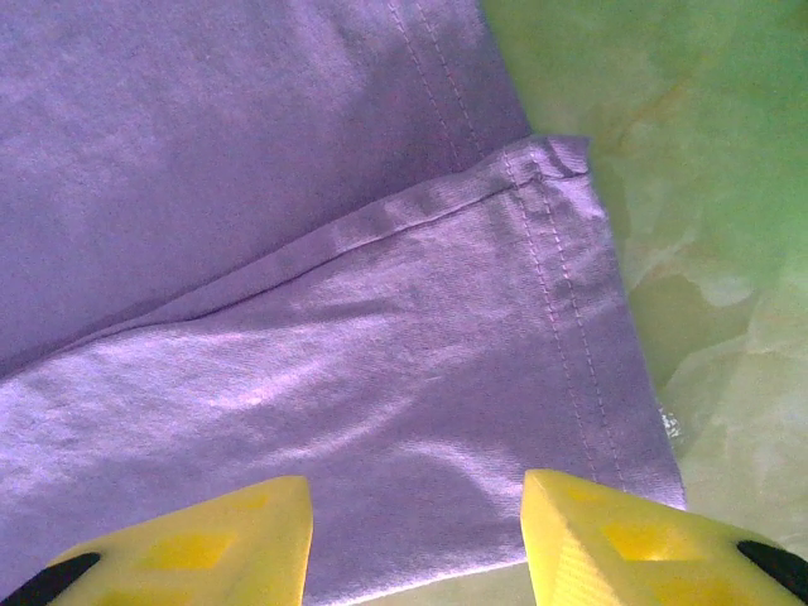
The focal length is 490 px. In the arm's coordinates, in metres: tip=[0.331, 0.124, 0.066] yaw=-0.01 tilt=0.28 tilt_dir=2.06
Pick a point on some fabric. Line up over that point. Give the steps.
Fabric: pixel (433, 347)
Where the gripper would land: (439, 392)
Error right in the picture: about -0.001 m
Error up in the picture: about 0.014 m
Picture right, in the arm's axes = (cos(yaw), sin(yaw)) = (cos(-0.01), sin(-0.01)) = (1.000, -0.010)
Picture up, in the arm's axes = (-sin(yaw), cos(yaw)) = (0.010, 1.000)
Move = error right * picture right + error up * picture up = -0.001 * (1.000, -0.010) + 0.014 * (0.010, 1.000) = (-0.001, 0.014) m
Goal = tip + move = (0.331, 0.124) + (-0.001, 0.014) = (0.330, 0.138) m
Distance to move = sqrt((-0.001)^2 + 0.014^2) = 0.014 m
Lined up before moving (within 0.02 m)? 0.014 < 0.02, so yes
